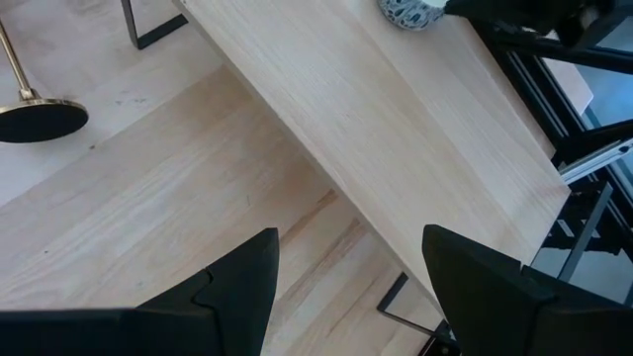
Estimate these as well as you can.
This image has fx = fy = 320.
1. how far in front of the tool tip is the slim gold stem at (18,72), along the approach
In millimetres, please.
200mm.
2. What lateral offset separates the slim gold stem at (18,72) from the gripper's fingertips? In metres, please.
Just about 0.278m left.
